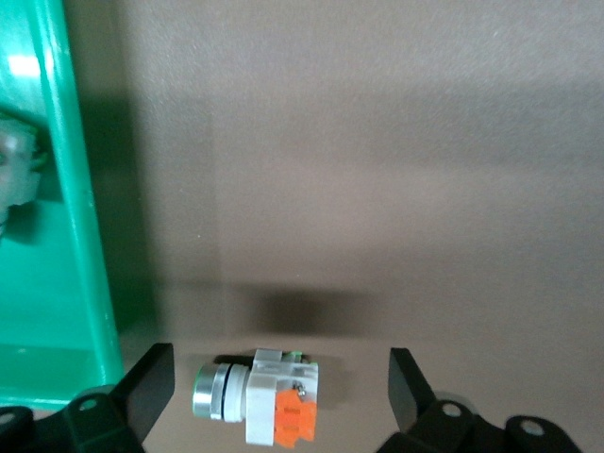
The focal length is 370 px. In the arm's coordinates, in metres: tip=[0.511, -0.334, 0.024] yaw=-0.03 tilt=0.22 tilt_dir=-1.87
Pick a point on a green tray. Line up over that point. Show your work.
Green tray: pixel (59, 346)
Where the gripper would land: (288, 333)
Error right in the picture ≈ -0.130 m
Error up in the picture ≈ -0.012 m
Picture right, in the arm's axes = (cos(yaw), sin(yaw)) = (cos(-0.03), sin(-0.03)) = (1.000, -0.030)
Picture up, in the arm's axes = (-sin(yaw), cos(yaw)) = (0.030, 1.000)
Move = error right · picture right + error up · picture up = -0.130 · (1.000, -0.030) + (-0.012) · (0.030, 1.000) = (-0.130, -0.008) m
New position = tip + move = (0.511, -0.334) + (-0.130, -0.008) = (0.381, -0.342) m
Distance to move = √((-0.130)² + (-0.008)²) = 0.130 m
Already lined up (within 0.02 m)? 0.130 ≥ 0.02, so no
